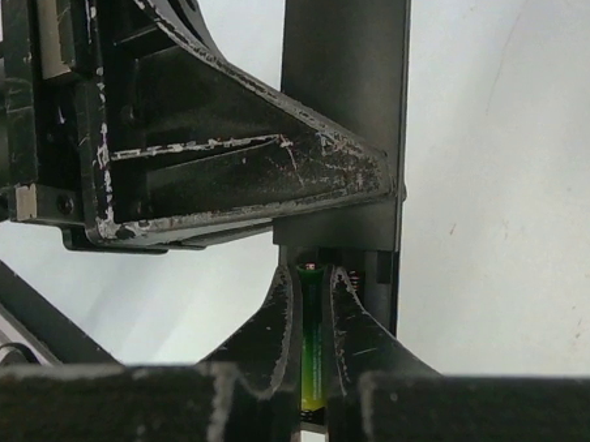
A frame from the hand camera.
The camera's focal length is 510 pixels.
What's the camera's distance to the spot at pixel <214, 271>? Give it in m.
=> Looks like 0.463 metres.
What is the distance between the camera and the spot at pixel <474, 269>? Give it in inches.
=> About 14.8 inches from the camera.
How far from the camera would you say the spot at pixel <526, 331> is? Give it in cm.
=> The depth is 34.3 centimetres.
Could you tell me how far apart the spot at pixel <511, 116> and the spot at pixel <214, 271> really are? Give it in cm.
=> It's about 28.9 centimetres.
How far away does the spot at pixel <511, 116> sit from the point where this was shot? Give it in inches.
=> Looks like 16.5 inches.
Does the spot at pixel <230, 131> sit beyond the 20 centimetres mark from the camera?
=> no
